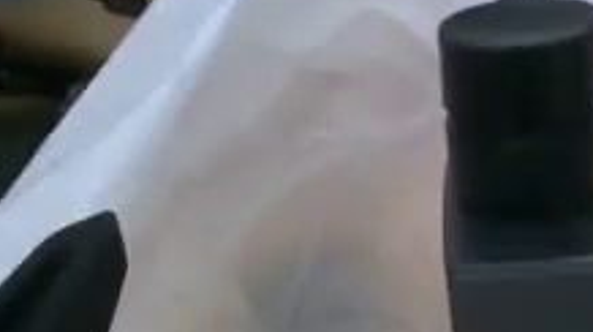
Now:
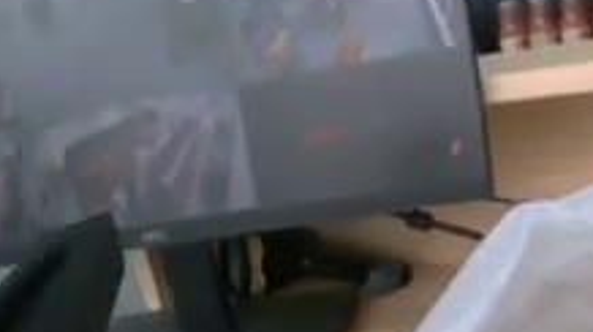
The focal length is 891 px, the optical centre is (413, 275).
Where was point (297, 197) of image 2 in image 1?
out of view
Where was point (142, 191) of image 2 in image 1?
out of view
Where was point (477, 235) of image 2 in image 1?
hidden
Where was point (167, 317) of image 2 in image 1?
out of view
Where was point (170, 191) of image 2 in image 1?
out of view
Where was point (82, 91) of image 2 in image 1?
out of view
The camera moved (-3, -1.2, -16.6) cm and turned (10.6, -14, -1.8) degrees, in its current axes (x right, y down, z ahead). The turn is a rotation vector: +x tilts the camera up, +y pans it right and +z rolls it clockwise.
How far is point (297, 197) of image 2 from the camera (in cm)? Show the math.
Same point in image 1: out of view, so can't triangulate
Estimated depth ≈ 61.0 cm
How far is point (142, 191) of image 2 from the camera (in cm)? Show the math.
Same point in image 1: out of view, so can't triangulate
Estimated depth ≈ 62.9 cm
